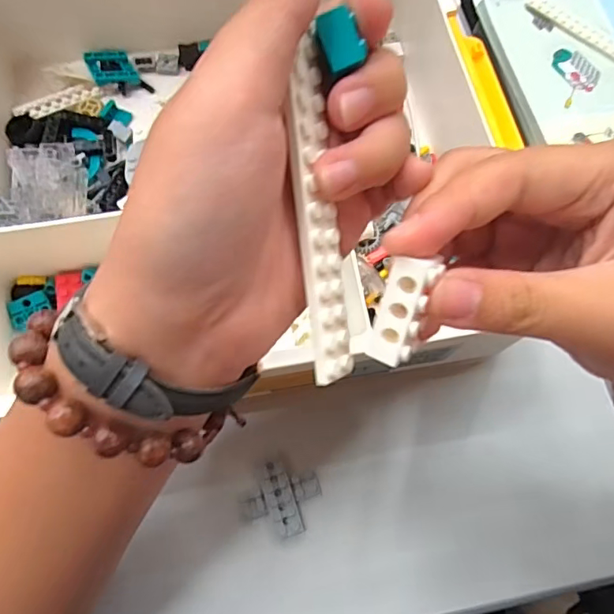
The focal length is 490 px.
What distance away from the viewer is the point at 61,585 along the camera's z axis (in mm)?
181

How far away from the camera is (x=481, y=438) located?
30.5 centimetres

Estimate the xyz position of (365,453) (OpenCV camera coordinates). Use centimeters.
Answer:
(3.6, 9.0, 30.1)

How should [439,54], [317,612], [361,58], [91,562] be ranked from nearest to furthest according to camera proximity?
[361,58] < [91,562] < [317,612] < [439,54]

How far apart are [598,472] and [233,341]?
0.879 feet

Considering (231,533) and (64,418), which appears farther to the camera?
(231,533)

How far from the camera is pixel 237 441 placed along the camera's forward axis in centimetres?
29.9

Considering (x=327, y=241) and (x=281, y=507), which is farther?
(x=281, y=507)

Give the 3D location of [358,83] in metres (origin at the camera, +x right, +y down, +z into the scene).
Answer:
(0.015, -0.064, 0.141)

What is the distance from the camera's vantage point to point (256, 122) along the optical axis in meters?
0.114

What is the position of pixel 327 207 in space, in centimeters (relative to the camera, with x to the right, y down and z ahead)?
(0.6, -3.0, 14.8)

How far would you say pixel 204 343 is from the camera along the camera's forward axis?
0.439 feet

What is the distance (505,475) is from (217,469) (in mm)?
175

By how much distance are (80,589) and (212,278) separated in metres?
0.146

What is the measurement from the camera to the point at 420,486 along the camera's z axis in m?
0.298

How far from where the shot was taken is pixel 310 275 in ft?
0.473

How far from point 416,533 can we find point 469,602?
0.147 feet

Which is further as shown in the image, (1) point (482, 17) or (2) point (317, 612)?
(1) point (482, 17)

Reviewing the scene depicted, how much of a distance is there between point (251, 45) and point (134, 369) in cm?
8.5

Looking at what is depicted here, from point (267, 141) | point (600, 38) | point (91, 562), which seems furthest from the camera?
point (600, 38)

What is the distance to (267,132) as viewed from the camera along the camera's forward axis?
11.6cm

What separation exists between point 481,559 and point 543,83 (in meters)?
0.360

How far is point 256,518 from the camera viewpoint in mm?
283
